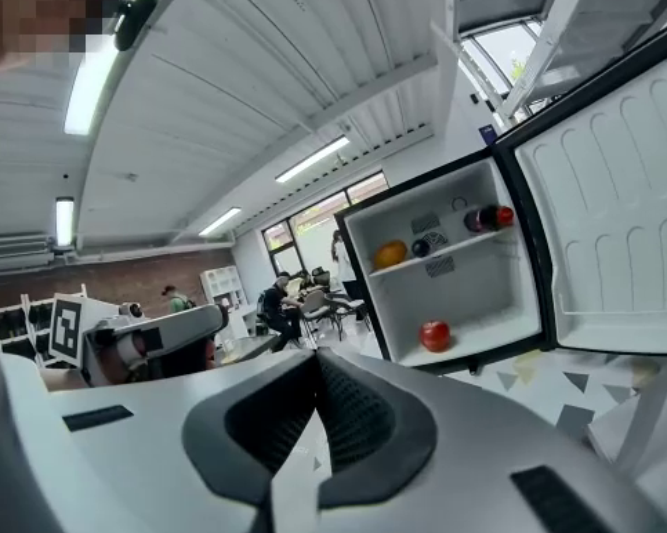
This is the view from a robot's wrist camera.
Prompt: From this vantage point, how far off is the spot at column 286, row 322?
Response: 3.13 m

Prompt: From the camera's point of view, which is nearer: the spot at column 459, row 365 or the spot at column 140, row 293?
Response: the spot at column 459, row 365

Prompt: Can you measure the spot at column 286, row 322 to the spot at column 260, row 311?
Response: 0.60 m

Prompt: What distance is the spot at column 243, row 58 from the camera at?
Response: 1.11 m

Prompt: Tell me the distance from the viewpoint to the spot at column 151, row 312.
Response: 3.25 m

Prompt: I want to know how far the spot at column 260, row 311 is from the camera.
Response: 3.42 m

